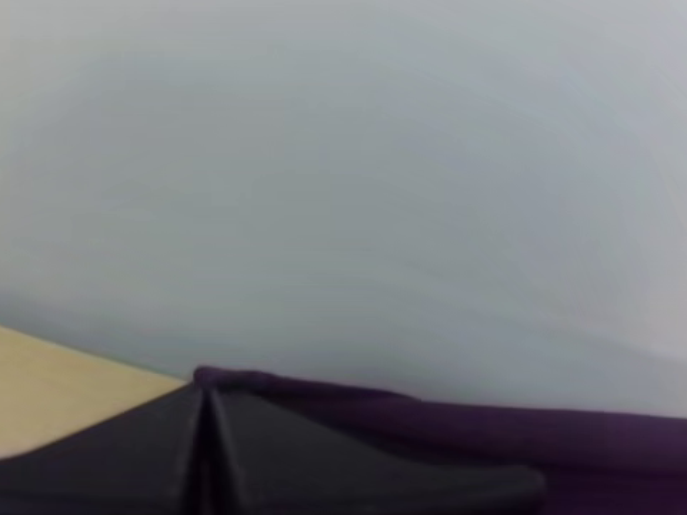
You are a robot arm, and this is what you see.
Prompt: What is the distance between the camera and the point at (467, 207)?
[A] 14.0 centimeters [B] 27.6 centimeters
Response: B

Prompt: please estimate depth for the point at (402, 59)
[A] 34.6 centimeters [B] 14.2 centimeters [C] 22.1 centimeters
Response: C

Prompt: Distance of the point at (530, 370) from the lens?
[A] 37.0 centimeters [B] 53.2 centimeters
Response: A

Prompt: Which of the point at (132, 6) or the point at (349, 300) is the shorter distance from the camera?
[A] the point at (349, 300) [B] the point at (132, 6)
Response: B

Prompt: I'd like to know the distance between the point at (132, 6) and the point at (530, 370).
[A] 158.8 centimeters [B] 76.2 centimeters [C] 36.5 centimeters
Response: C

